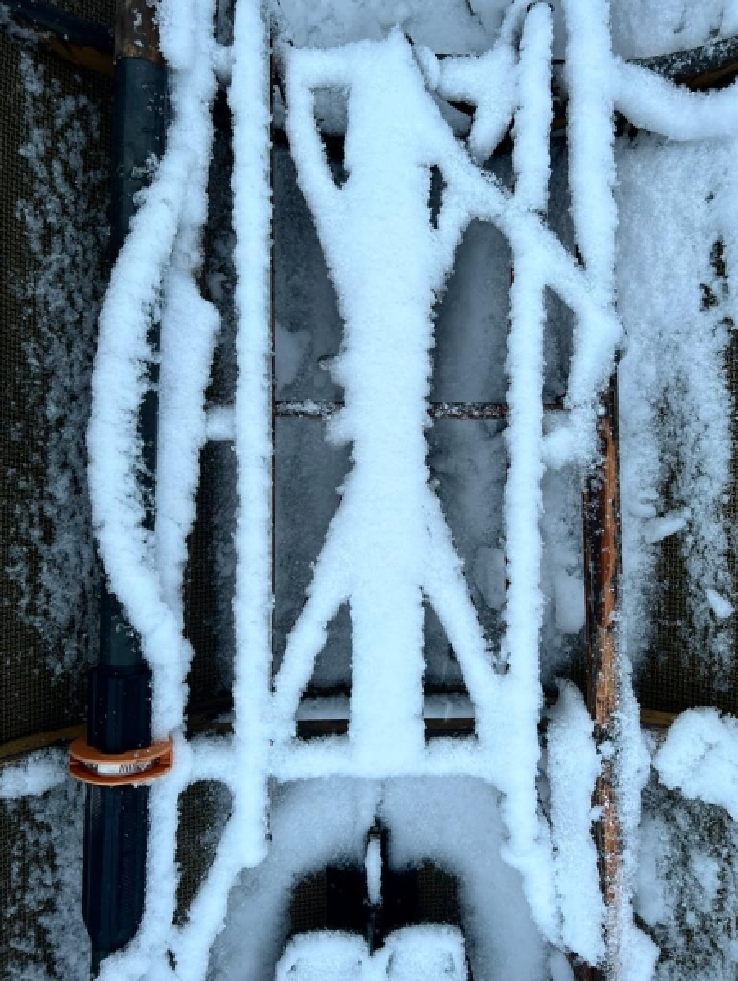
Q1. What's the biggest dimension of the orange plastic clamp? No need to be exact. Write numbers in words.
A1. Five centimetres.

